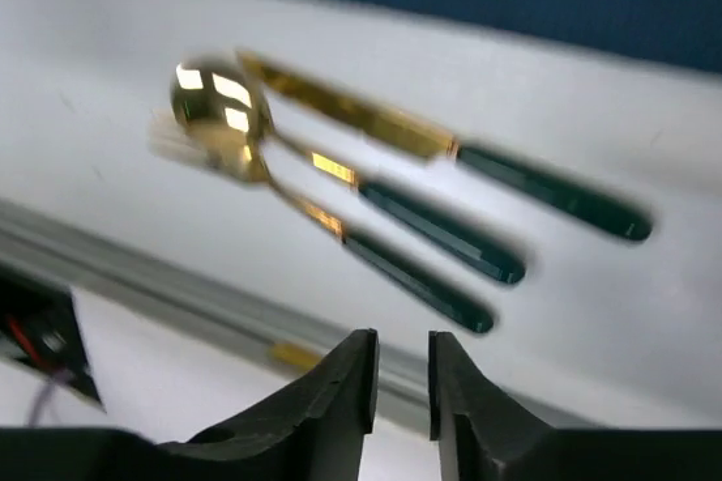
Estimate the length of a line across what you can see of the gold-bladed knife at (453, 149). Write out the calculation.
Real size ≈ 19.6 cm
Opposite edges: (243, 65), (650, 229)
Size in pixels = √((650 − 243)² + (229 − 65)²) = 439 px
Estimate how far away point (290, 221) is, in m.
0.271
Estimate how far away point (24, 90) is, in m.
0.305
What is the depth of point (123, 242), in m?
0.332
